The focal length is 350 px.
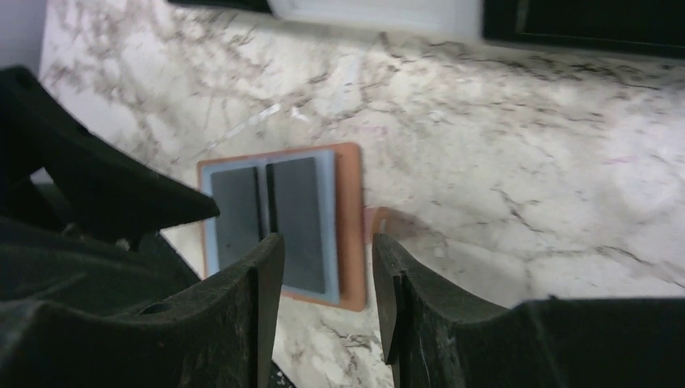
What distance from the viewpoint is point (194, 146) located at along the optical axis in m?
0.308

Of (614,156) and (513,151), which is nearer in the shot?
(614,156)

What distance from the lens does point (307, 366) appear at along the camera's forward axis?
0.820 feet

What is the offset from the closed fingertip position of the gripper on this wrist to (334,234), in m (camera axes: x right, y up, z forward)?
(0.000, -0.005, 0.069)

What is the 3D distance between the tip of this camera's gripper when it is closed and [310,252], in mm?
82

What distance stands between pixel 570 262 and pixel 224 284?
15.0 centimetres

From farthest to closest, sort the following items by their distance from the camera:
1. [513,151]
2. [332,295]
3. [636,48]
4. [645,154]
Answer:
[332,295] → [513,151] → [645,154] → [636,48]

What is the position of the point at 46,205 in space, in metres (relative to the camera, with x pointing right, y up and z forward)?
(-0.166, -0.005, 0.192)

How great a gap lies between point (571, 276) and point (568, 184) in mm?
41

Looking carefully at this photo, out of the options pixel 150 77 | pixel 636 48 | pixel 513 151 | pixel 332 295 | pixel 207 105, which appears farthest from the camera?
pixel 150 77

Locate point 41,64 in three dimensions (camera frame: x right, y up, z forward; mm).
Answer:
(-439, 191, 501)

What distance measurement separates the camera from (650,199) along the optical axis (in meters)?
0.140

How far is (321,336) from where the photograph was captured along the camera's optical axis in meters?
0.240

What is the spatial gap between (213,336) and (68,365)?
0.107ft

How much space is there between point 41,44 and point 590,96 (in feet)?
2.285

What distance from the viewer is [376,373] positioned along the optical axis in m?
0.218

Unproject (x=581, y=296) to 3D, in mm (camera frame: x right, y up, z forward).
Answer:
(106, -45, 155)

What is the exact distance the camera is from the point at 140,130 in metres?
0.358

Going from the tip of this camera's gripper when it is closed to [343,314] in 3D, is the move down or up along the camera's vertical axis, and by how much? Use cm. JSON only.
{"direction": "down", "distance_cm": 5.9}

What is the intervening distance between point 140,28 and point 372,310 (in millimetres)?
349

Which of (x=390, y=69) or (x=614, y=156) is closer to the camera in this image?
(x=614, y=156)

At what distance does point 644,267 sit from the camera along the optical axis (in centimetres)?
14.3

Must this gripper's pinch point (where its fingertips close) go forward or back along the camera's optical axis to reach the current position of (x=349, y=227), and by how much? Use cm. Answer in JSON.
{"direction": "forward", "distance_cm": 7.0}

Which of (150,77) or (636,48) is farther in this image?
(150,77)

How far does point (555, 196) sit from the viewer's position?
0.522 ft

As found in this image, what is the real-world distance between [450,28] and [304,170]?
0.119 meters

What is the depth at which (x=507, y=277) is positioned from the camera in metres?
0.172
